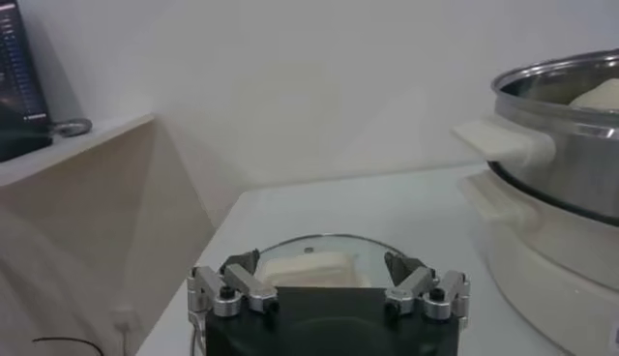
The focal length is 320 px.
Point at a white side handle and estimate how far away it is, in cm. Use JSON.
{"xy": [506, 142], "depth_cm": 23.3}
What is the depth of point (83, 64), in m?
0.659
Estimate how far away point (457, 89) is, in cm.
58.9
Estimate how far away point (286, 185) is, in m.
0.706
